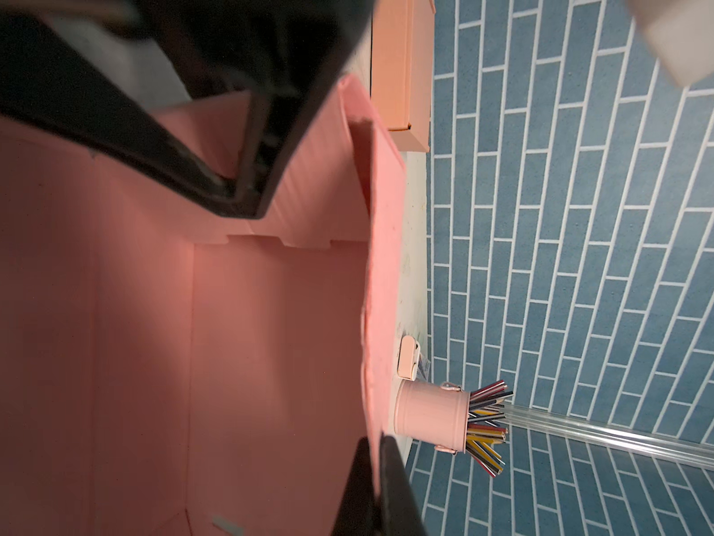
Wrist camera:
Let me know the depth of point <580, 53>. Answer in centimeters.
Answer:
46.3 centimeters.
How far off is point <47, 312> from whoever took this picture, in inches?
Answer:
4.1 inches.
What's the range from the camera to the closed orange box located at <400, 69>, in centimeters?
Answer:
31.0 centimeters.
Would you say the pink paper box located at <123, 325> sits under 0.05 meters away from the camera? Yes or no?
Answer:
No.
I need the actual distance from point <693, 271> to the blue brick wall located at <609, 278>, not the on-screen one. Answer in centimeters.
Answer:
12.0 centimeters.
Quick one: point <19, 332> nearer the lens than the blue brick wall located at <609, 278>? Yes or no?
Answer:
Yes.
